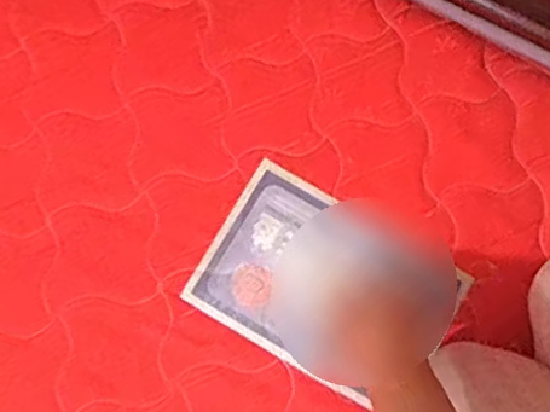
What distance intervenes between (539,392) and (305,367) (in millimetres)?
258

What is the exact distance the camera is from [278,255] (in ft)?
2.602

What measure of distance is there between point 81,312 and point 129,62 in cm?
28.9

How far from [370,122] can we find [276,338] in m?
0.260

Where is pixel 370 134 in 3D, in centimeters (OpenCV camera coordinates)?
(10.9, -8.2, 78.9)

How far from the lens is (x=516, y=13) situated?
68.3 cm

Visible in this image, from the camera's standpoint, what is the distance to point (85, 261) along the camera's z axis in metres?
0.839

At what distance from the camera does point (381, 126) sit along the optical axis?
31.08 inches

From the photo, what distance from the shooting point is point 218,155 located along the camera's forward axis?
2.695 ft

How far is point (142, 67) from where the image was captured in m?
0.855

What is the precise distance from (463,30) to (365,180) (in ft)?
0.694

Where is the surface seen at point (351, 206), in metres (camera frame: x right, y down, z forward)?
(0.087, 0.000, 0.788)

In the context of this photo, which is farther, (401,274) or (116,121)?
(116,121)

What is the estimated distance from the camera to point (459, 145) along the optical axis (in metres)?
0.774

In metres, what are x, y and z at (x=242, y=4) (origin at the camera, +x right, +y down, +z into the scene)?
(-0.039, -0.243, 0.832)

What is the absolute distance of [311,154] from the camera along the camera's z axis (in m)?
0.798

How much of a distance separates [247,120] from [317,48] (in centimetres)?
11.7

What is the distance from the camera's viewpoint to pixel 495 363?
0.657 meters

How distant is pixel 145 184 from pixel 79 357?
0.637 feet

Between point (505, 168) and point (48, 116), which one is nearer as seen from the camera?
point (505, 168)

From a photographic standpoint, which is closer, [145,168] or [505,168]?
[505,168]
